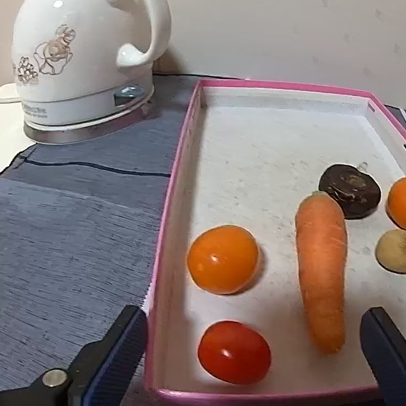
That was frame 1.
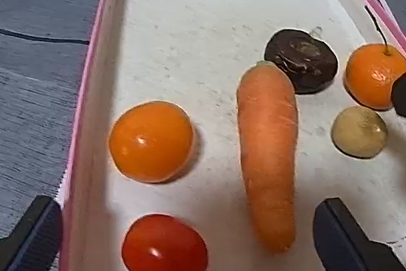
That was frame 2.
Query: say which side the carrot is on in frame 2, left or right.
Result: right
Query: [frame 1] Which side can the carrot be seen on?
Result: right
